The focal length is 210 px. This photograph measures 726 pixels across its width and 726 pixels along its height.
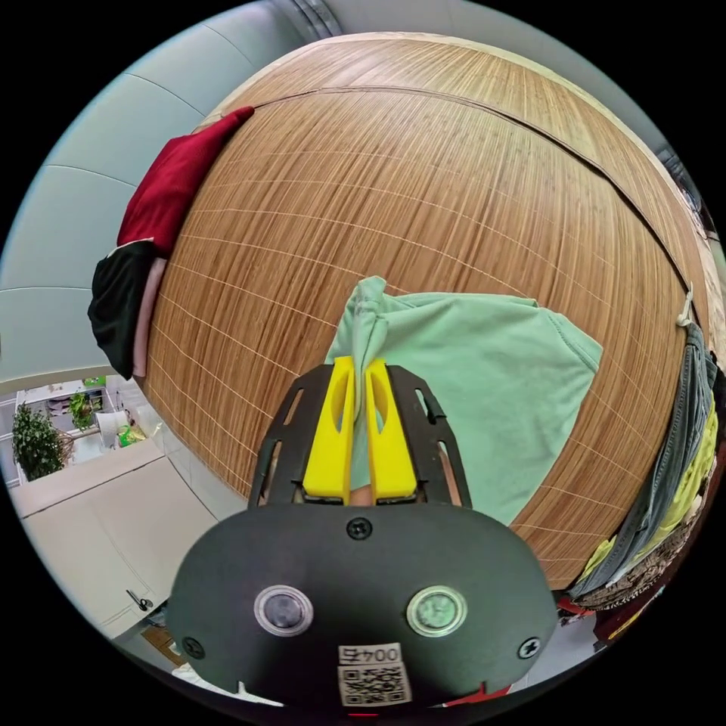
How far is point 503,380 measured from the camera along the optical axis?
19.7 cm

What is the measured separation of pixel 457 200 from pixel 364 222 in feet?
0.410

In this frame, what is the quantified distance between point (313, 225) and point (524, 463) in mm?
400

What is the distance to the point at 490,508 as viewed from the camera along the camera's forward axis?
0.680ft

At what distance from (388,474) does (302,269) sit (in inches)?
10.25

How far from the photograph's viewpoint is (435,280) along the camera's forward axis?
219mm

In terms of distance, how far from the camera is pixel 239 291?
0.270 meters

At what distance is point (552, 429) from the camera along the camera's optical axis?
179mm

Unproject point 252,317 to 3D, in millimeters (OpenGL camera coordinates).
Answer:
(-162, 75, -267)

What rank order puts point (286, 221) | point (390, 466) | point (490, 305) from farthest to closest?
point (286, 221), point (490, 305), point (390, 466)

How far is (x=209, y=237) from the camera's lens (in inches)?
11.03

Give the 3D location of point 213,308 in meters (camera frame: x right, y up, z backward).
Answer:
(-0.251, 0.101, -0.284)

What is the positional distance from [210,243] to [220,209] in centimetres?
7.4

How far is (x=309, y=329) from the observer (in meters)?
0.249

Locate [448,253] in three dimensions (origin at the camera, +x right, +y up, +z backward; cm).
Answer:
(9.3, 13.5, -21.3)

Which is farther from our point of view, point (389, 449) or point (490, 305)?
point (490, 305)

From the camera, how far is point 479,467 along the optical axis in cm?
20.8

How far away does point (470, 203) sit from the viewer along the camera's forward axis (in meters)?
0.198

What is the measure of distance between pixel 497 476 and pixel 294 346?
0.295 meters

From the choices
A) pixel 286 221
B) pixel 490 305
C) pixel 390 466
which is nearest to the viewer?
pixel 390 466

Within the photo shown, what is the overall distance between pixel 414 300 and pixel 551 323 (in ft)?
0.517

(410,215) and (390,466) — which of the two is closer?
(390,466)
